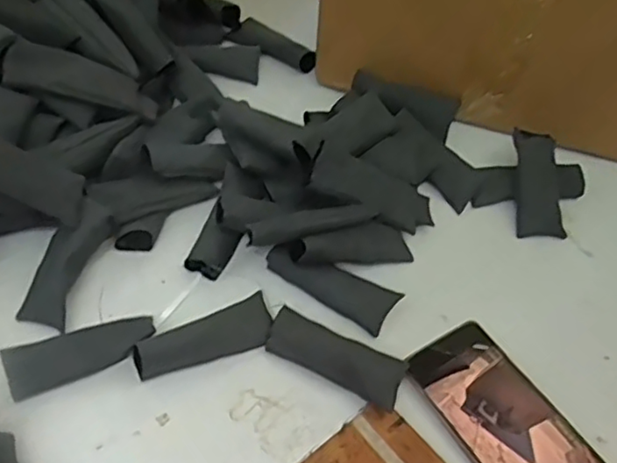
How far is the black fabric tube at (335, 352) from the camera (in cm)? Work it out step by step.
Edges: (271, 329), (398, 388)
Physical size ≈ 10.2 cm
Size in pixels = √((398 - 271)² + (388 - 329)²) = 140 px
Focal length ≈ 640 px
Distance from the camera = focal length · physical size / size in pixels = 640 · 10.2 / 140 = 46.6 cm
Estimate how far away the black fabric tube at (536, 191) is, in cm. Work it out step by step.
Edges: (537, 134), (541, 236)
Physical size ≈ 9.2 cm
Size in pixels = √((541 - 537)² + (236 - 134)²) = 102 px
Distance from the camera = focal length · physical size / size in pixels = 640 · 9.2 / 102 = 57.7 cm
